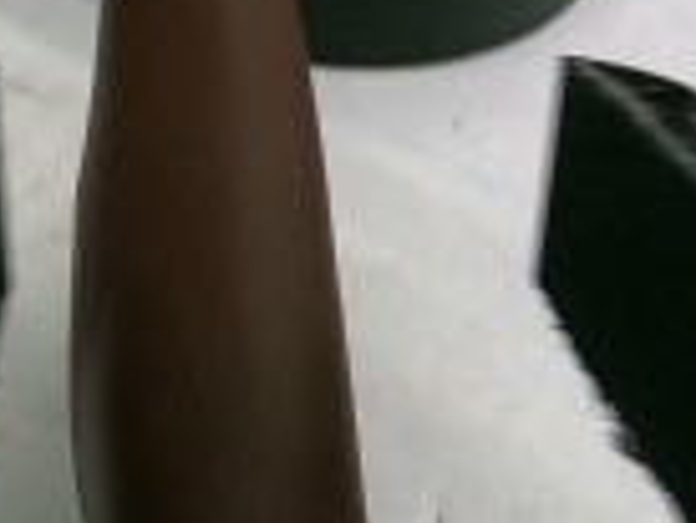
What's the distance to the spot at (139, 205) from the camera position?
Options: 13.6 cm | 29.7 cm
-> 13.6 cm
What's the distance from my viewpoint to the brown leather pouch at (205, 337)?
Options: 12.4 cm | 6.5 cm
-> 12.4 cm
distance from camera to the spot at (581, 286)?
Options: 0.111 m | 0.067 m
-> 0.111 m
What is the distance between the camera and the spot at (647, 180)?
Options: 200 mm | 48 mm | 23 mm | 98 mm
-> 98 mm
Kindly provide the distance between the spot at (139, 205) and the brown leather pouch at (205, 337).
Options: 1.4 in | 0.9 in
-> 0.9 in
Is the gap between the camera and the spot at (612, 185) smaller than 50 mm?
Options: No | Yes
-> No
